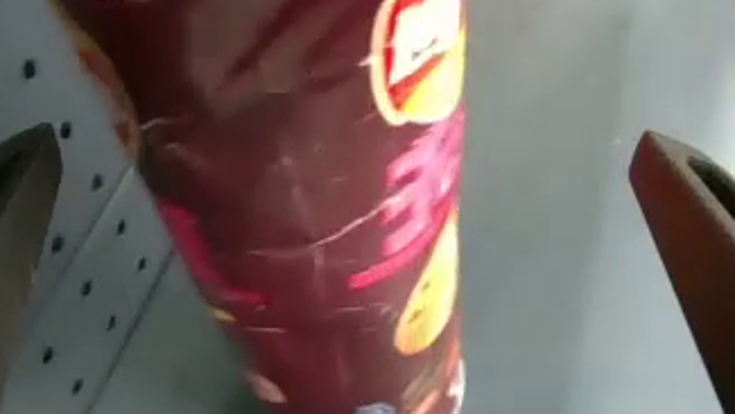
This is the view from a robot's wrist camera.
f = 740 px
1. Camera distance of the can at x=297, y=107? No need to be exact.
around 104 mm
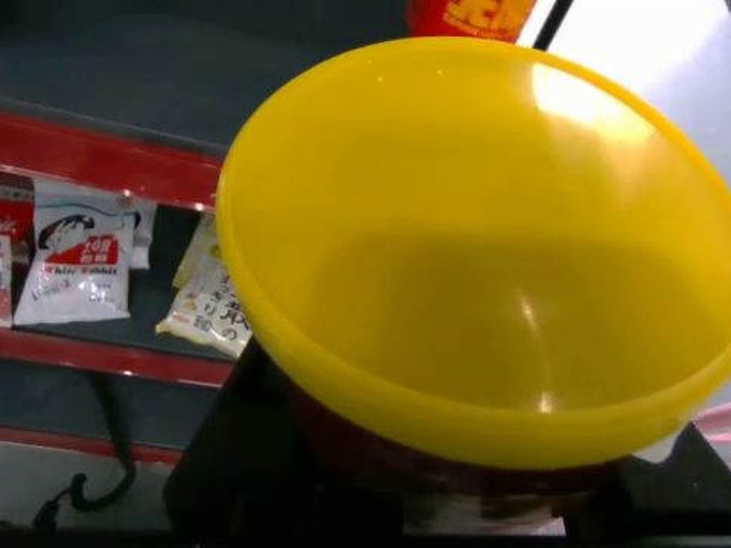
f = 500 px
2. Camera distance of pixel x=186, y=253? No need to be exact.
around 753 mm
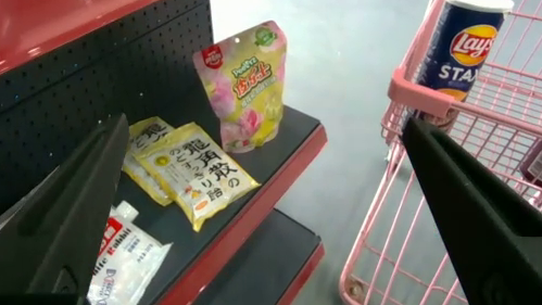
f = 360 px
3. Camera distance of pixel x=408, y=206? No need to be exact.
around 1196 mm
